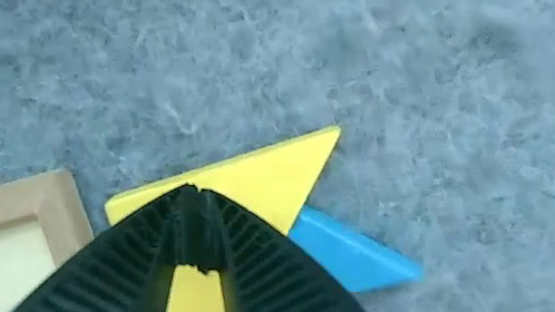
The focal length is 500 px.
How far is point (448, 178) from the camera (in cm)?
13.5
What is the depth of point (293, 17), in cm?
13.6
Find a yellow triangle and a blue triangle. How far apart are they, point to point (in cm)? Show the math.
Yellow triangle: at (270, 179), depth ≈ 13.4 cm
Blue triangle: at (362, 263), depth ≈ 13.1 cm
Offset across the image ≈ 3.2 cm
Depth offset = 13.4 - 13.1 = 0.3 cm
Distance = √(offset across the image² + depth offset²) = √(3.2² + 0.3²) = 3.2 cm
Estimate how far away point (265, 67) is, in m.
0.139
